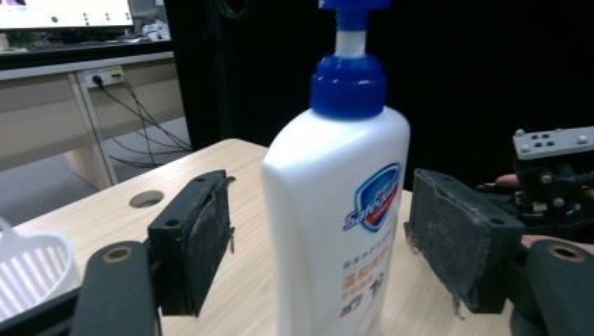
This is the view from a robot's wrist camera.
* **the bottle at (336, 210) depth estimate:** 0.148 meters
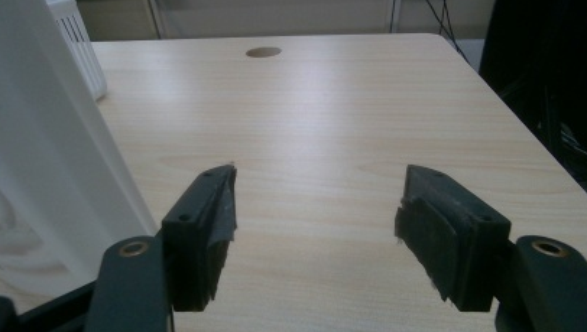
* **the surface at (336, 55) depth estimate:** 0.492 meters
